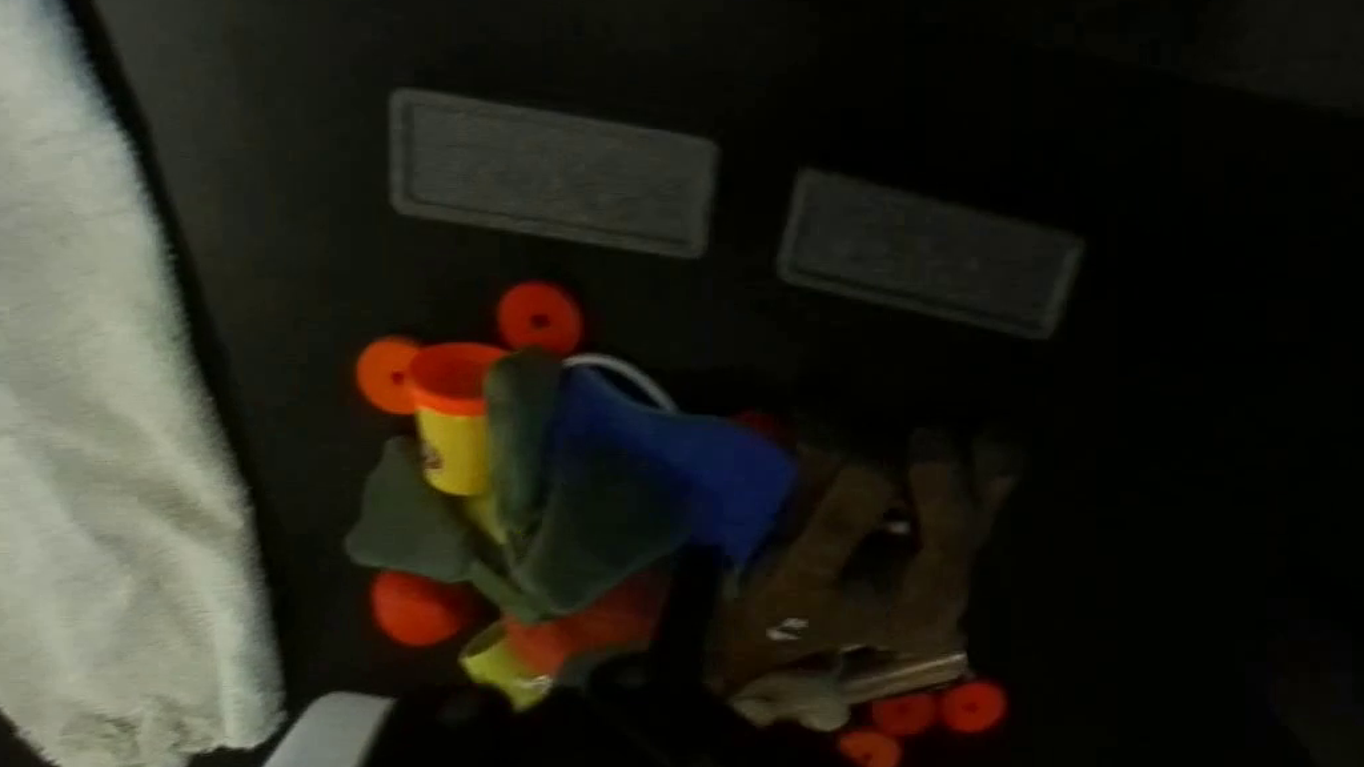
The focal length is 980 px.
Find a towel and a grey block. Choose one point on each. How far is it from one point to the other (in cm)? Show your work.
Towel: at (108, 619), depth ≈ 48.7 cm
Grey block: at (498, 167), depth ≈ 39.1 cm
Difference in the image plane ≈ 30.0 cm
Depth difference = 48.7 − 39.1 = 9.6 cm
Straight-line distance = √(difference in the image plane² + depth difference²) = √(30.0² + 9.6²) = 31.5 cm
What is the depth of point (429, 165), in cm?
39.1
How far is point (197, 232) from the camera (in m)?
0.406
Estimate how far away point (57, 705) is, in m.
0.510
